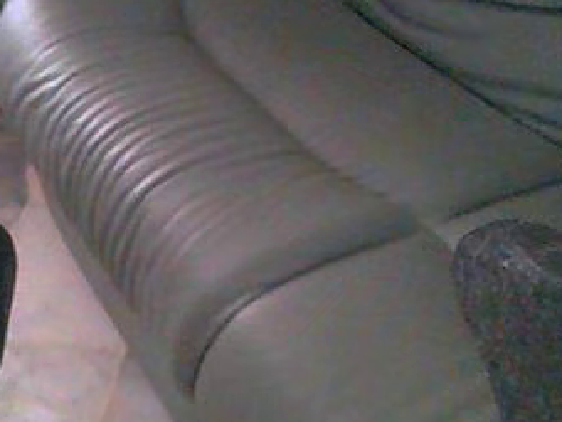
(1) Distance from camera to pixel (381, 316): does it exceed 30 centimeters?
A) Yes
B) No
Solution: A
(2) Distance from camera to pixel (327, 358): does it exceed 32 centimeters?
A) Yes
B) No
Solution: A
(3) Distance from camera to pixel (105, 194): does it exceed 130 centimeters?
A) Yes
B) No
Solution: B
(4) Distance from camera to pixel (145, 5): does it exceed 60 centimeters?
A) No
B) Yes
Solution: B
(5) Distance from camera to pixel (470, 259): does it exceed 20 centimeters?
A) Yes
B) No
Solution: B
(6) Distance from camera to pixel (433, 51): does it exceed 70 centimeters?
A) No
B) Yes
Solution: B
